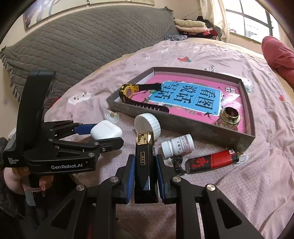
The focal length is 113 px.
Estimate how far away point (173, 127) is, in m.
0.18
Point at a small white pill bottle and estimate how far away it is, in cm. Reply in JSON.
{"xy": [177, 145], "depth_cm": 15.6}
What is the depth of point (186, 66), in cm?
38.8
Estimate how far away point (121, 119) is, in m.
0.24
